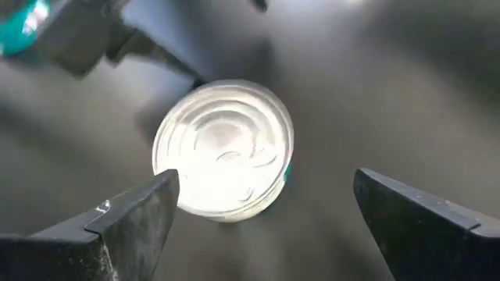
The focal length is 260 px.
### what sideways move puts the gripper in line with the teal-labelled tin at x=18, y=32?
left: 258 mm

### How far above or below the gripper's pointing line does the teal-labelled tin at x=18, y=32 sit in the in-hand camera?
up: 69 mm

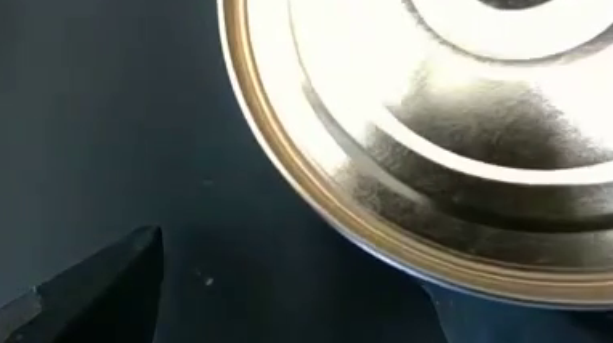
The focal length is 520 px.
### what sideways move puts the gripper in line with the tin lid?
right: 38 mm

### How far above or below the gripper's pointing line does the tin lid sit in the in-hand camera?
up: 29 mm

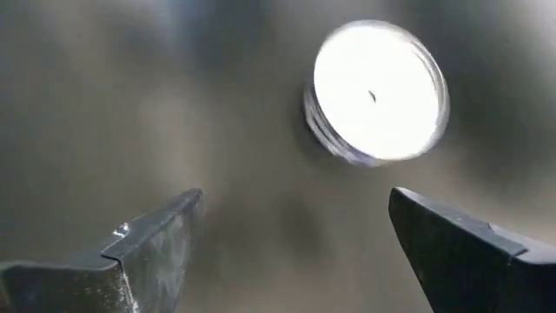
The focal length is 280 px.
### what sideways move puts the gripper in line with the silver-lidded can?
right: 49 mm

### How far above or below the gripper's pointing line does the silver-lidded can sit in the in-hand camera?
up: 26 mm

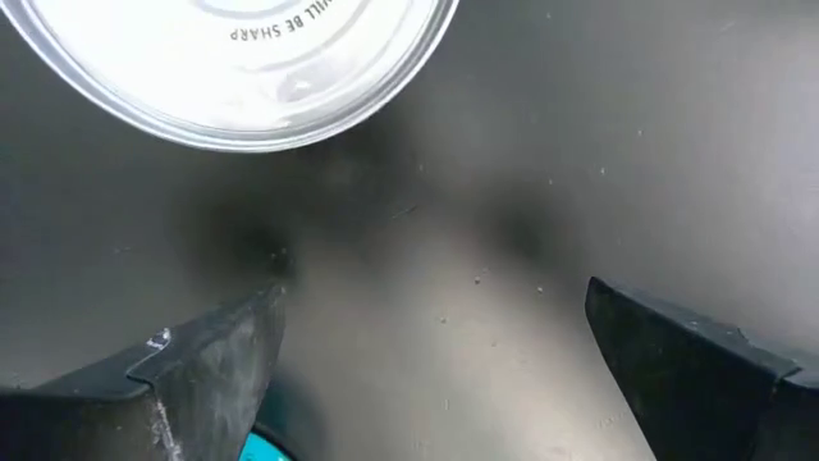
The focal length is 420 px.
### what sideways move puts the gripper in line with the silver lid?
left: 52 mm

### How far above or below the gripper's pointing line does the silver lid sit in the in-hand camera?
up: 55 mm

